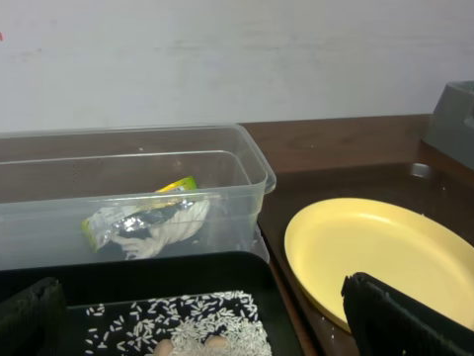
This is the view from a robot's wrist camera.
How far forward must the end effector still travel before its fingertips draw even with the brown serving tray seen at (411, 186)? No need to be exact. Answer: about 12 in
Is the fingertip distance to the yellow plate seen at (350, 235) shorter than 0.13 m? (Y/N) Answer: N
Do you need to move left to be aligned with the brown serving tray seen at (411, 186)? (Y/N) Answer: N
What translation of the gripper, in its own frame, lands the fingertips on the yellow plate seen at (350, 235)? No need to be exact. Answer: right: 6 in, then down: 5 in, then forward: 8 in
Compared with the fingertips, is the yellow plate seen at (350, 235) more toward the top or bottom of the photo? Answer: top
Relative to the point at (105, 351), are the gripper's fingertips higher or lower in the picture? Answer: higher
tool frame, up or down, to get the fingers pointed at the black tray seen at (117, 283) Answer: down
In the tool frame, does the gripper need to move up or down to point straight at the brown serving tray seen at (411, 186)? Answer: down
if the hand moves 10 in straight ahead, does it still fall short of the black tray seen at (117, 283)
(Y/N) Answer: N
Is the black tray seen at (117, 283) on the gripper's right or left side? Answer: left
